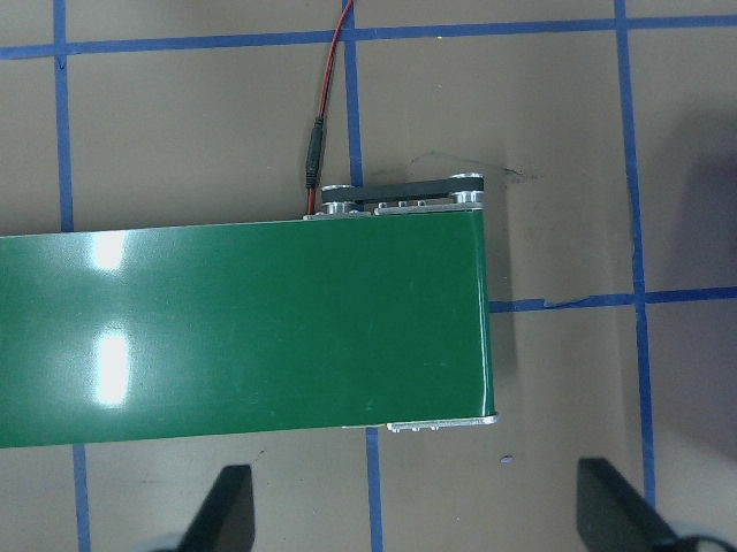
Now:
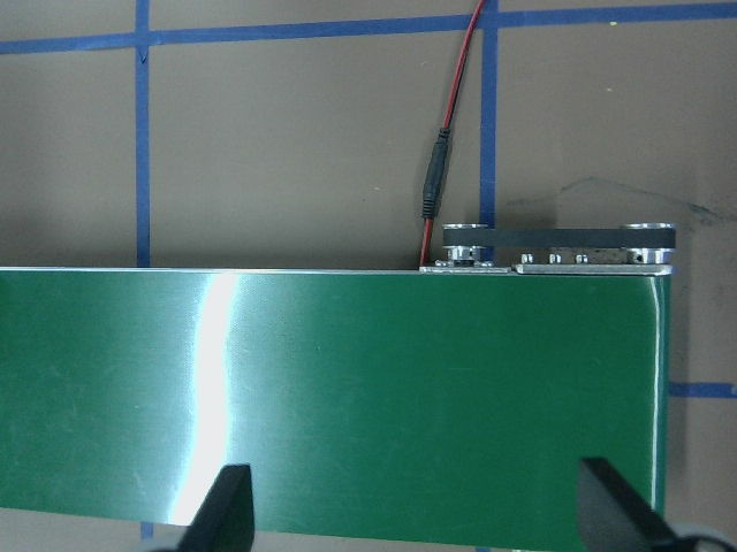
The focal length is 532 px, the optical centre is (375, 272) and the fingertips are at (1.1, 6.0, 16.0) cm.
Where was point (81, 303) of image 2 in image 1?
[10, 264]
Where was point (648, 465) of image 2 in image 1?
[480, 352]
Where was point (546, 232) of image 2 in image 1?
[395, 186]
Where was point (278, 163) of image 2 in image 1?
[185, 149]
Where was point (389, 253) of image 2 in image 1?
[282, 214]
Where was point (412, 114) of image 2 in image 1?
[293, 107]
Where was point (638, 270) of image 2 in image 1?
[459, 207]
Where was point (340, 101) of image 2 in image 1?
[235, 98]
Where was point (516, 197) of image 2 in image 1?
[378, 169]
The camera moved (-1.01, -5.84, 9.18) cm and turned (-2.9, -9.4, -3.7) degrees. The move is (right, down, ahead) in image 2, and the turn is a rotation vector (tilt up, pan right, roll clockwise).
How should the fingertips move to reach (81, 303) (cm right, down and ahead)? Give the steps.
Same point in image 1: (10, 264)
Lens distortion: small
Corrected for the turn = (10, 264) rotated by (2.9, 9.4, 3.7) degrees = (127, 220)
Shift in y = 220 - 303 = -83 px
Pixels from centre = 220 - 272 = -52 px
Depth = (focal length * move down - pixels from centre * move ahead) / shift = (532 * (-5.84) - (-52) * 9.18) / (-83) = (-3106.88 - (-477.36)) / (-83) = -2629.52 / (-83) = 31.7 cm
Right of the camera = (x - centre x) * depth / focal length = (81 - 375) * 31.7 / 532 = -17.5 cm
Down from the camera = (y - centre y) * depth / focal length = (303 - 272) * 31.7 / 532 = 1.8 cm
Offset = (right, down, depth) - fingertips = (-17.5, 1.8, 31.7) - (1.1, 6.0, 16.0) = (-18.6, -4.2, 15.7) cm
Is that point where the fingertips would close? no
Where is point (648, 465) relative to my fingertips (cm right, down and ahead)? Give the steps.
Same point in image 1: (480, 352)
Lens distortion: small
Corrected for the turn = (480, 352) rotated by (2.9, 9.4, 3.7) degrees = (569, 337)
Shift in y = 337 - 465 = -128 px
Pixels from centre = 337 - 272 = 65 px
Depth = (focal length * move down - pixels from centre * move ahead) / shift = (532 * (-5.84) - 65 * 9.18) / (-128) = (-3106.88 - 596.7) / (-128) = -3703.58 / (-128) = 28.9 cm
Right of the camera = (x - centre x) * depth / focal length = (648 - 375) * 28.9 / 532 = 14.8 cm
Down from the camera = (y - centre y) * depth / focal length = (465 - 272) * 28.9 / 532 = 10.5 cm
Offset = (right, down, depth) - fingertips = (14.8, 10.5, 28.9) - (1.1, 6.0, 16.0) = (13.7, 4.5, 12.9) cm
Is that point where the fingertips would close? no
